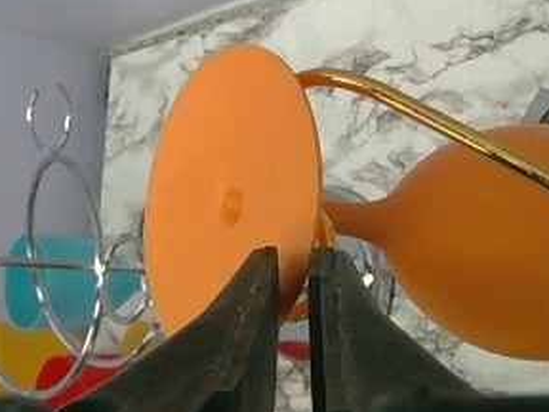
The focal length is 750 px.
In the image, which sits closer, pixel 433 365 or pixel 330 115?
pixel 433 365

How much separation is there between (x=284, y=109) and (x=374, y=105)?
17.70 inches

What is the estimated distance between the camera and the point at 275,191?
0.508 feet

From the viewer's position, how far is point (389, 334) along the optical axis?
0.321 ft

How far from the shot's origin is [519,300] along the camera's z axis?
0.202m

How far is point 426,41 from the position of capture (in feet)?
1.835

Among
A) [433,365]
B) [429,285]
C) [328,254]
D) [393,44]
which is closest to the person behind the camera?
[433,365]

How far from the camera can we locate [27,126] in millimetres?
903

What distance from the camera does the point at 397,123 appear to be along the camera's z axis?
1.888 feet

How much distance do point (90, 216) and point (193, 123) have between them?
2.579ft

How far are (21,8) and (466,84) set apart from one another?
0.515 metres

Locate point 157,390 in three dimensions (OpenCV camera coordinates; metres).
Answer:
(-0.012, 0.020, 0.082)

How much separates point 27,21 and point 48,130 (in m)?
0.133

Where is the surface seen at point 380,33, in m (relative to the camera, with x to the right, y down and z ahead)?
(0.086, -0.140, 0.596)

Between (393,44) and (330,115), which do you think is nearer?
(393,44)

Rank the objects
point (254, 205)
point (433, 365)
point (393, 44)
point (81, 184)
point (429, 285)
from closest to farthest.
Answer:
point (433, 365)
point (254, 205)
point (429, 285)
point (393, 44)
point (81, 184)

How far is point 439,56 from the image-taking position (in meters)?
0.549

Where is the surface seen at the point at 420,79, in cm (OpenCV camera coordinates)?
(11.2, -9.7, 56.1)

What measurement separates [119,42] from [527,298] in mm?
785

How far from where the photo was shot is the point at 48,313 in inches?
24.33

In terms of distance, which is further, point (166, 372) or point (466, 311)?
point (466, 311)

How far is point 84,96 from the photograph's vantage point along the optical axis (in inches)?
37.43

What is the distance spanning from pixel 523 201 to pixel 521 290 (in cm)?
2.5
